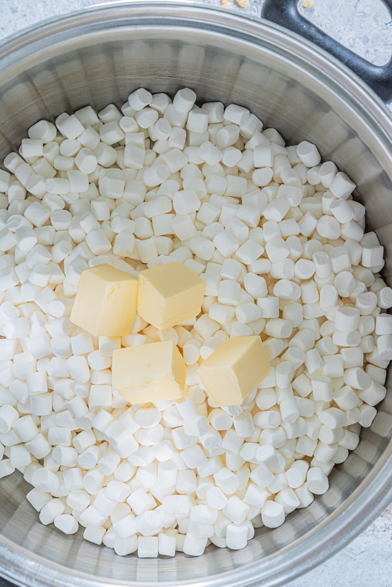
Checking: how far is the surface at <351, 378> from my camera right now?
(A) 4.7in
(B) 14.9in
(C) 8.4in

B

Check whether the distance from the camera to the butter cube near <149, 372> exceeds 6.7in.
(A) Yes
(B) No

A

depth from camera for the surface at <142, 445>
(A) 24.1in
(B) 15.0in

B

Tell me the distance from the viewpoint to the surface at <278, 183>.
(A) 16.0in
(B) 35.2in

A

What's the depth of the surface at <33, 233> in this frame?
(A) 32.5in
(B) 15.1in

B

